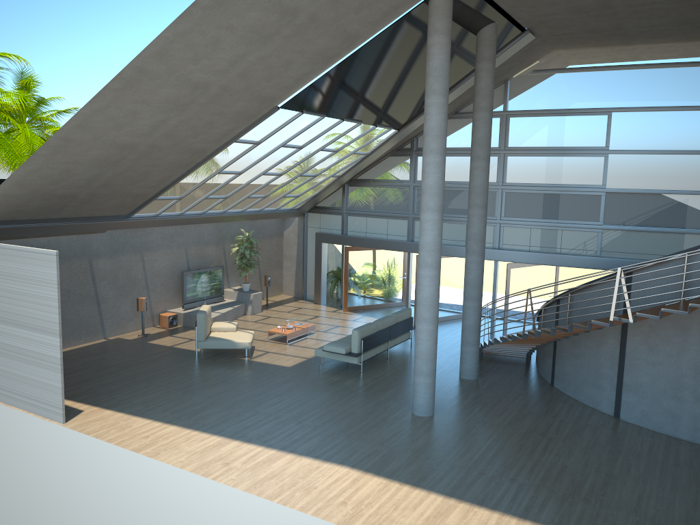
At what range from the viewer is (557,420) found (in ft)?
33.7

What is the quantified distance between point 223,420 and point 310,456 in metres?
1.96

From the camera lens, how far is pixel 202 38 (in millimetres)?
8089

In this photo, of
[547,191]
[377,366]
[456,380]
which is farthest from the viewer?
[547,191]

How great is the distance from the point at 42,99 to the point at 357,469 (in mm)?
18352

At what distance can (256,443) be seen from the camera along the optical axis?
9095 millimetres

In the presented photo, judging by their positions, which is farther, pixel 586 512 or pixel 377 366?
pixel 377 366

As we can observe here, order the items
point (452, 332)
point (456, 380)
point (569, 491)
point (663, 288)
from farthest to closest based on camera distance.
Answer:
1. point (452, 332)
2. point (456, 380)
3. point (663, 288)
4. point (569, 491)

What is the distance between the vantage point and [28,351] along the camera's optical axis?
32.4 feet

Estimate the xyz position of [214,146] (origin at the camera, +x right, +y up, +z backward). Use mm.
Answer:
(-2614, 2244, -11739)

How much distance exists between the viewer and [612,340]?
1045cm

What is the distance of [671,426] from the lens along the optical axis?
31.8ft

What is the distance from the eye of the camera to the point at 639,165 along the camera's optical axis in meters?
14.1

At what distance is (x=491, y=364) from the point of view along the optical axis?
43.9 feet

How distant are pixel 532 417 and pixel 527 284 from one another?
596 cm

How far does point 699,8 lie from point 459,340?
28.4ft

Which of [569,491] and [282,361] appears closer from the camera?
[569,491]

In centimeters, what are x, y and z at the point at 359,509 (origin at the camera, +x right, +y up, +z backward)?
(12, -299, -734)

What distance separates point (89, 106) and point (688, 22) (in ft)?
35.9

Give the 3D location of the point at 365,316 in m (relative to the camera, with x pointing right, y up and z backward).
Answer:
(0.45, -1.57, -17.77)

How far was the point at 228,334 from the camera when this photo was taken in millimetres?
13627

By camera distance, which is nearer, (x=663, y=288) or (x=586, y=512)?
(x=586, y=512)

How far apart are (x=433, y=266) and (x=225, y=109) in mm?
4442
